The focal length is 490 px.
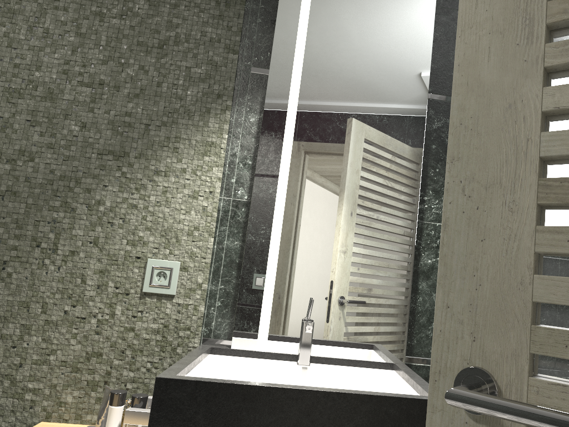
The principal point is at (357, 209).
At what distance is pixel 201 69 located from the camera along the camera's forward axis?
79.5 inches

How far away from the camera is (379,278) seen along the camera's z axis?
1.95m

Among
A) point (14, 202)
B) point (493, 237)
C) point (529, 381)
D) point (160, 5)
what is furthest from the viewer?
point (160, 5)

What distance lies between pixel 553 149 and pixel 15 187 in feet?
6.54

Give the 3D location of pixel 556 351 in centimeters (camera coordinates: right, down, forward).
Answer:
(25, 18, 61)

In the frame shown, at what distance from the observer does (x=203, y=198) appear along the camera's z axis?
1949 mm

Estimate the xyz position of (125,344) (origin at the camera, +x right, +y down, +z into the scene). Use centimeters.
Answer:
(-88, 51, 184)

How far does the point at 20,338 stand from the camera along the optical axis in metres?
1.80

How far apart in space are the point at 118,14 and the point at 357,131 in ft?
3.61

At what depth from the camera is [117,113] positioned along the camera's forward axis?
1.95m

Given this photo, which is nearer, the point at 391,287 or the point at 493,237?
the point at 493,237

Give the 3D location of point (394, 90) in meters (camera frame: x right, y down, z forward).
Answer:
(0.16, -0.51, 2.06)

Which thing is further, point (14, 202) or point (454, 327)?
point (14, 202)

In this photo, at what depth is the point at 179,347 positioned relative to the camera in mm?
1866

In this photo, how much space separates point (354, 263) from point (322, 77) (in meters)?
0.78

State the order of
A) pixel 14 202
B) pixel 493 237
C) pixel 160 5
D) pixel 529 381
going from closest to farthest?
pixel 529 381, pixel 493 237, pixel 14 202, pixel 160 5

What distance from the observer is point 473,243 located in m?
0.70

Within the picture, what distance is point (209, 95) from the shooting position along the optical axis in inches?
79.1

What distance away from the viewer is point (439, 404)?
0.69 metres

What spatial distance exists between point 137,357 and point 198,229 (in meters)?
0.53

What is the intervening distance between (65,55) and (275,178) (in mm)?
985

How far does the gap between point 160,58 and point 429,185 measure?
124 centimetres

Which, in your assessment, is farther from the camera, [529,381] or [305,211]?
[305,211]
